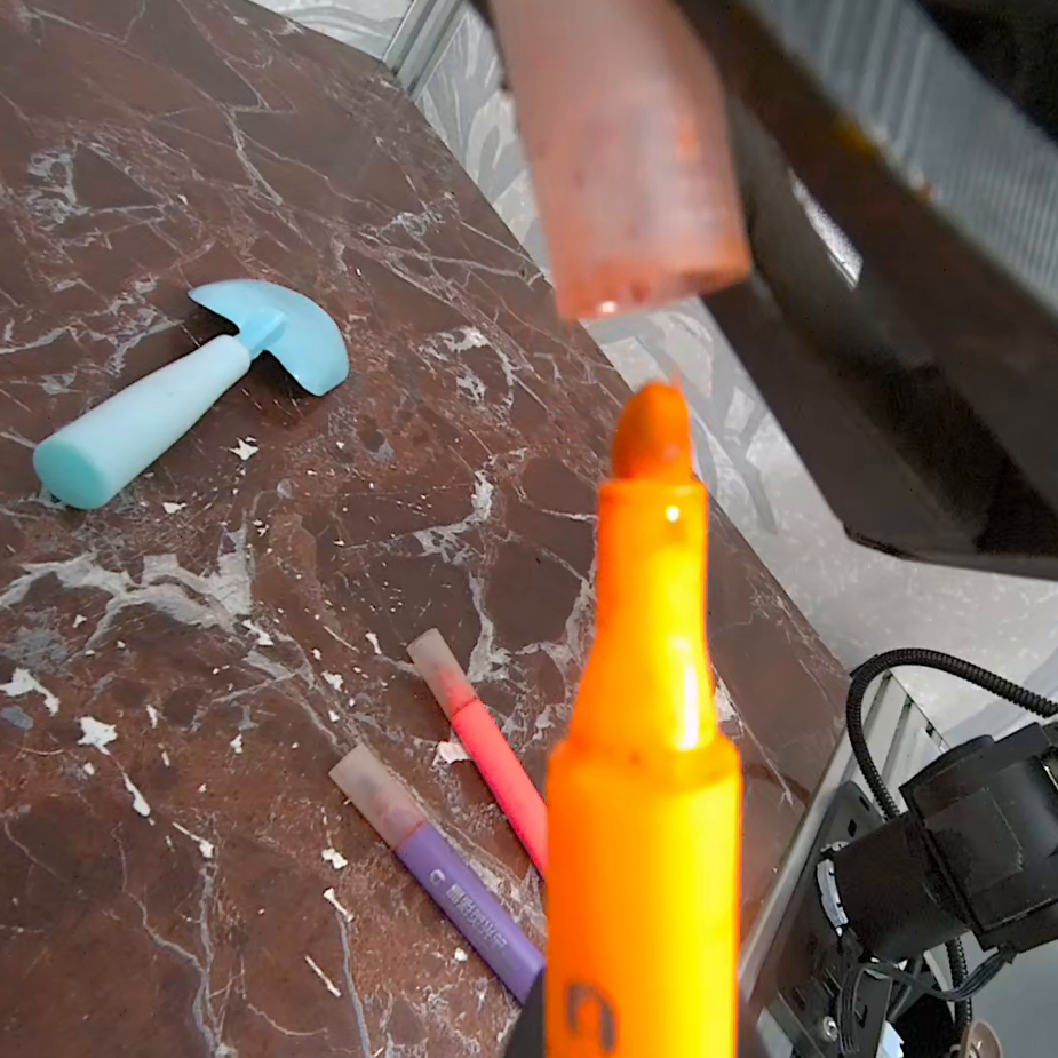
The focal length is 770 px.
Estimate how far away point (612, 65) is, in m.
0.05
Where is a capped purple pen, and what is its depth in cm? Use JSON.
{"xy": [462, 897], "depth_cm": 27.6}
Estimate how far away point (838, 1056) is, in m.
0.36
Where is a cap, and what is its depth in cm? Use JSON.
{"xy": [622, 125], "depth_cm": 5.3}
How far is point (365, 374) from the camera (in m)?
0.43
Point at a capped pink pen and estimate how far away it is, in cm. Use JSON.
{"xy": [485, 737], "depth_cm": 32.5}
